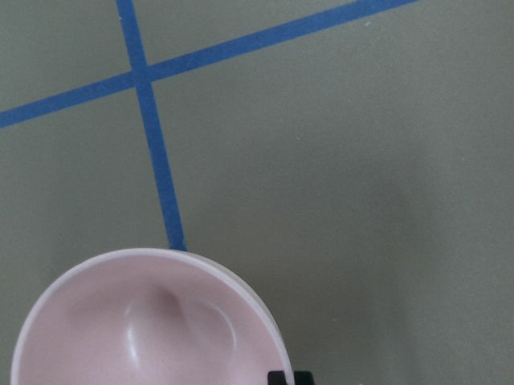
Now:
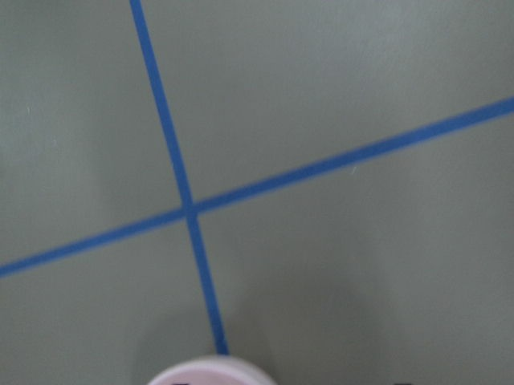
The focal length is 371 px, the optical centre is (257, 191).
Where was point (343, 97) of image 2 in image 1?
out of view
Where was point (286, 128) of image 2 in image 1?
out of view
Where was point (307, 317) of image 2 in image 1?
[340, 162]
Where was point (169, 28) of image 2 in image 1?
out of view
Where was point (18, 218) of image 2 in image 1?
out of view
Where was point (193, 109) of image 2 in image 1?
out of view
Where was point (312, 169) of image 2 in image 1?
out of view
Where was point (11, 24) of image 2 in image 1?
out of view
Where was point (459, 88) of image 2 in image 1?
out of view
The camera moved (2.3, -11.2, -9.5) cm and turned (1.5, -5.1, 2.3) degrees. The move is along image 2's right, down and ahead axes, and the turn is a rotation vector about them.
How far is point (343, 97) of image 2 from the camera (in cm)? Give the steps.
In image 1: out of view, so can't triangulate
Depth ≈ 29.3 cm
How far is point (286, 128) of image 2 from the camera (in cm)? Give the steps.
In image 1: out of view, so can't triangulate
Depth ≈ 30.3 cm
